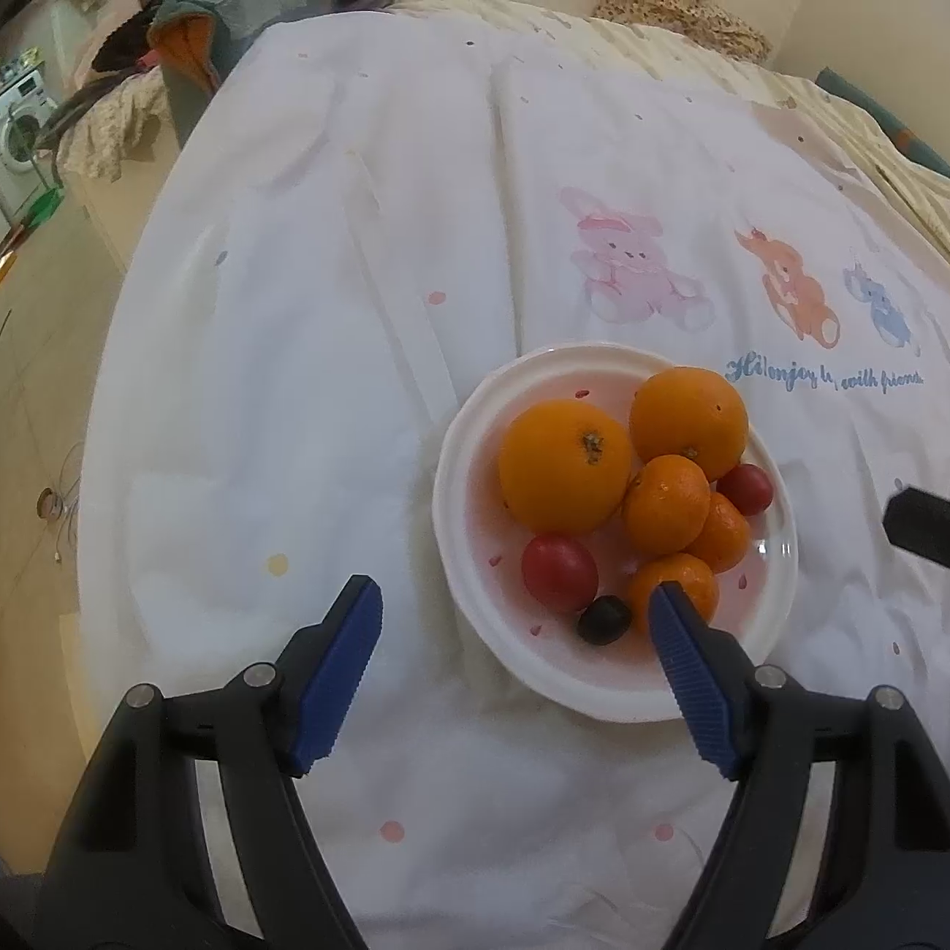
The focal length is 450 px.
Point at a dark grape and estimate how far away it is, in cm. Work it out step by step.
Position in the image: (605, 620)
Endpoints: (582, 640), (625, 603)
Span in the image = √((625 - 582)² + (640 - 603)²) = 57 px
Physical span ≈ 2.5 cm
Distance = focal length × physical span / span in the image = 450 × 2.5 / 57 = 19.7 cm
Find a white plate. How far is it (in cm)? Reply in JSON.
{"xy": [452, 468], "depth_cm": 19.7}
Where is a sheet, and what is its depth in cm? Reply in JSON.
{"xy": [335, 351], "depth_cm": 22.0}
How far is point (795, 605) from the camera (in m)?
0.218
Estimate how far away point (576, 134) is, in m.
0.367
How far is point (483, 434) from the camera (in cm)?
21.0
